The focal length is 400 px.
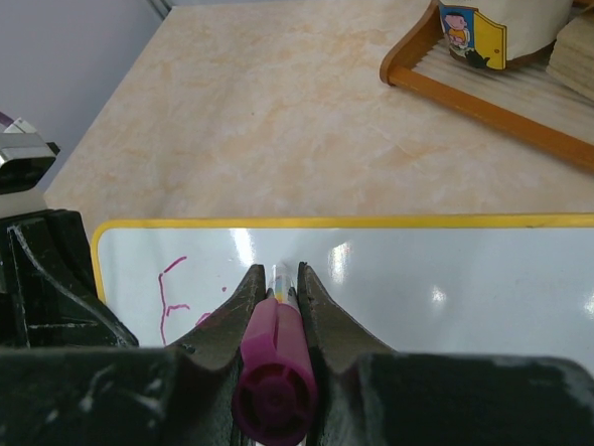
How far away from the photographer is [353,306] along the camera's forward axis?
211mm

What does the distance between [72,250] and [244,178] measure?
23.9 centimetres

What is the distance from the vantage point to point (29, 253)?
269mm

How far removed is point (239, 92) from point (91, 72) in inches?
13.27

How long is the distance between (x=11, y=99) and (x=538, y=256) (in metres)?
0.753

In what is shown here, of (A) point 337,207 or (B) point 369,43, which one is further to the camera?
(B) point 369,43

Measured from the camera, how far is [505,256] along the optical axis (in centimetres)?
17.8

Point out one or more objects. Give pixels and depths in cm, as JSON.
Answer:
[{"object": "board", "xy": [456, 287], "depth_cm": 18.9}, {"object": "magenta marker", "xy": [273, 373], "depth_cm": 7.0}]

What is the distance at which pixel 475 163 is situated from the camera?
0.389 meters

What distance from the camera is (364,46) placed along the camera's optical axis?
1.698ft

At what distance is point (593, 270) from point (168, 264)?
0.229 m

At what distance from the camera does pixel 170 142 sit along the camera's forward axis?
583 mm

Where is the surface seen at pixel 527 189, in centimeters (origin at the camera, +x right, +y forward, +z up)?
(21.1, 36.0, 3.1)

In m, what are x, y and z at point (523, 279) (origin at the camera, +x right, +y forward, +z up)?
(0.102, 0.177, -0.025)

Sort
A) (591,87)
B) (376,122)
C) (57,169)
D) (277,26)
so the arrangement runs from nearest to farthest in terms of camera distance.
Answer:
(591,87)
(376,122)
(277,26)
(57,169)

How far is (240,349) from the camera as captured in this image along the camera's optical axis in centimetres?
7.5

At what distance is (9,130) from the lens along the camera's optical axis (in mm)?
286

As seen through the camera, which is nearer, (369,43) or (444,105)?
(444,105)
